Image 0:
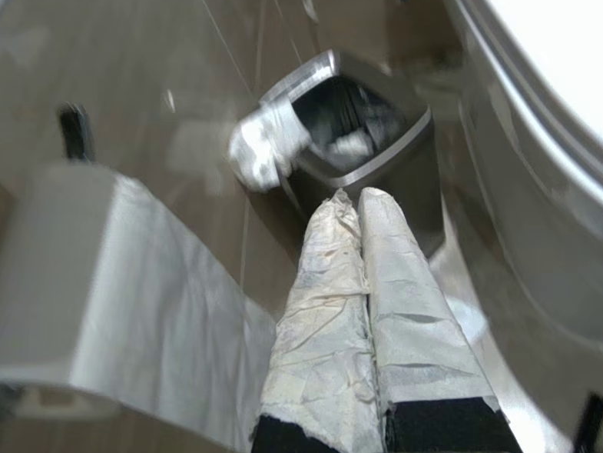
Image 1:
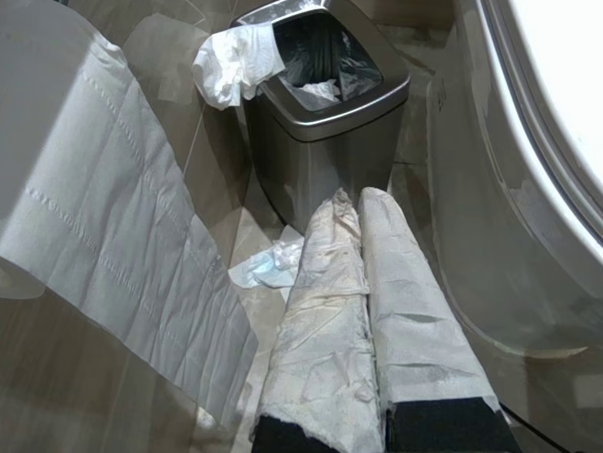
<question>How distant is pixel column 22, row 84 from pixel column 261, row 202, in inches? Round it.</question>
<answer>27</answer>
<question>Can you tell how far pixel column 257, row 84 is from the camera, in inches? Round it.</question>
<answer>24</answer>
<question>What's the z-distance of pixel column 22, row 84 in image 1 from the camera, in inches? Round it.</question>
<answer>7</answer>
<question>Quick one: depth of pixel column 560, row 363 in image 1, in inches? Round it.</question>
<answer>28</answer>
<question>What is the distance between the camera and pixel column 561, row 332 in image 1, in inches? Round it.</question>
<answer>21</answer>
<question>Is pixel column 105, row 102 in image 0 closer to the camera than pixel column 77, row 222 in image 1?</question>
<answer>nope</answer>
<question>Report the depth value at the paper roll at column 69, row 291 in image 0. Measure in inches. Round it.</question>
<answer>8</answer>
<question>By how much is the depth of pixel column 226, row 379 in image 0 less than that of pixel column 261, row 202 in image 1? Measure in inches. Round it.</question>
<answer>23</answer>
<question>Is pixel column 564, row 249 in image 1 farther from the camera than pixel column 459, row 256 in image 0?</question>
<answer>nope</answer>
